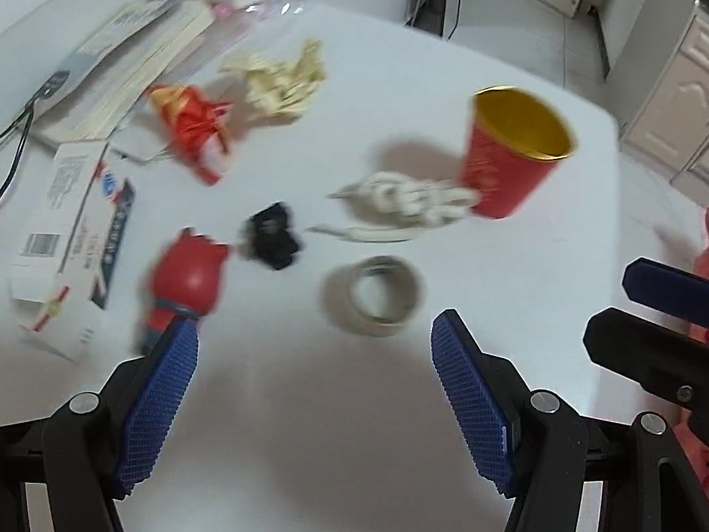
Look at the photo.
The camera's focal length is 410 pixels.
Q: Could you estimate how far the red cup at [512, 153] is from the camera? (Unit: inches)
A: 9.0 in.
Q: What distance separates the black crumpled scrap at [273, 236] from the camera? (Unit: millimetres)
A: 266 mm.
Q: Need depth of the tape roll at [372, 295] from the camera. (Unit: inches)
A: 10.0 in.
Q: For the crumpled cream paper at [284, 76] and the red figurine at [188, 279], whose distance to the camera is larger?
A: The crumpled cream paper.
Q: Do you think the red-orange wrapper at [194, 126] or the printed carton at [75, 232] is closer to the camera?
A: The printed carton.
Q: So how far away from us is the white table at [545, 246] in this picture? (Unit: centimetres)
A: 27.3 cm.
